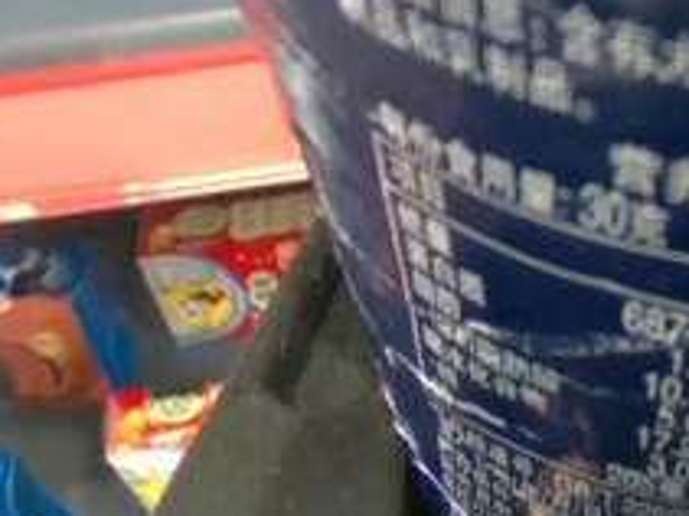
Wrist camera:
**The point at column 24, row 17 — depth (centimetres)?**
I'd say 31.1 cm.

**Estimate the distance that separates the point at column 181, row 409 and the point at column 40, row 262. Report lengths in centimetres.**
About 11.0 cm apart.

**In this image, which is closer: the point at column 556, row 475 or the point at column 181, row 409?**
I'd say the point at column 556, row 475.

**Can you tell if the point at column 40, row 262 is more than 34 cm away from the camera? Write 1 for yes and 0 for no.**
1

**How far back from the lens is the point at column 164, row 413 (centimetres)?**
Looks like 62.4 cm.

